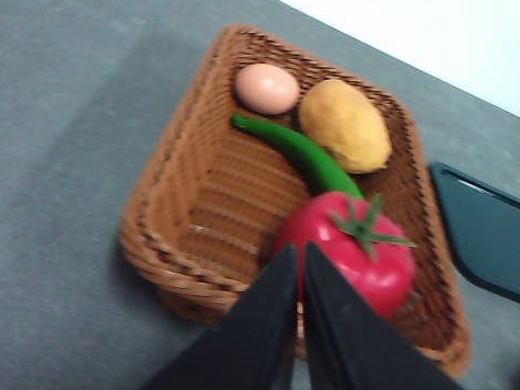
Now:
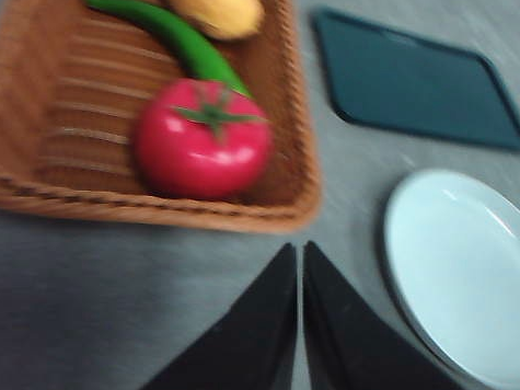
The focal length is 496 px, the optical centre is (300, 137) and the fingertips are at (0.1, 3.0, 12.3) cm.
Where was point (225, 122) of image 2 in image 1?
[373, 240]
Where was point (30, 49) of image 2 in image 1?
[191, 149]
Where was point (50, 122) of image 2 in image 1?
[191, 220]
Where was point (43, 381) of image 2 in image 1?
out of view
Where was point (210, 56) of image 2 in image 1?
[345, 181]
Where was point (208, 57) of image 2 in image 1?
[343, 182]
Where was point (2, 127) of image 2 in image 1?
[163, 208]
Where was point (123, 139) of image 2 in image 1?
[256, 250]
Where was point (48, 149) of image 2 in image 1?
[186, 246]
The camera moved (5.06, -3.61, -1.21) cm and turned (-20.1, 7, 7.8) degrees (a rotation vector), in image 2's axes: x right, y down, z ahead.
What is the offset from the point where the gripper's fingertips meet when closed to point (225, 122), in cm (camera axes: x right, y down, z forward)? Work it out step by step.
In image 1: (373, 240)
Lens distortion: small
Corrected for the turn = (373, 240) rotated by (20.1, -7, -7.8) degrees = (312, 58)
Shift in x = 312 - 225 = 87 px
Pixels from centre = 312 - 300 = 12 px
Depth = (focal length * move right - pixels from centre * move ahead) / shift = (496 * 5.06 - 12 * (-1.21)) / 87 = (2509.76 - (-14.52)) / 87 = 2524.28 / 87 = 29.0 cm
Right of the camera = (x - centre x) * depth / focal length = (225 - 300) * 29.0 / 496 = -4.4 cm
Down from the camera = (y - centre y) * depth / focal length = (122 - 137) * 29.0 / 496 = -0.9 cm
Offset = (right, down, depth) - fingertips = (-4.4, -0.9, 29.0) - (0.1, 3.0, 12.3) = (-4.5, -3.9, 16.7) cm
Between the fingers? no
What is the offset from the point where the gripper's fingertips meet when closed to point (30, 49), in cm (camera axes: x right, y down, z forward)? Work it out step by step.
In image 1: (191, 149)
Lens distortion: small
Corrected for the turn = (191, 149) rotated by (20.1, -7, -7.8) degrees = (108, -13)
Shift in x = 108 - 30 = 78 px
Pixels from centre = 108 - 300 = -192 px
Depth = (focal length * move right - pixels from centre * move ahead) / shift = (496 * 5.06 - (-192) * (-1.21)) / 78 = (2509.76 - 232.32) / 78 = 2277.44 / 78 = 29.2 cm
Right of the camera = (x - centre x) * depth / focal length = (30 - 300) * 29.2 / 496 = -15.9 cm
Down from the camera = (y - centre y) * depth / focal length = (49 - 137) * 29.2 / 496 = -5.2 cm
Offset = (right, down, depth) - fingertips = (-15.9, -5.2, 29.2) - (0.1, 3.0, 12.3) = (-16.0, -8.2, 16.9) cm
Between the fingers? no
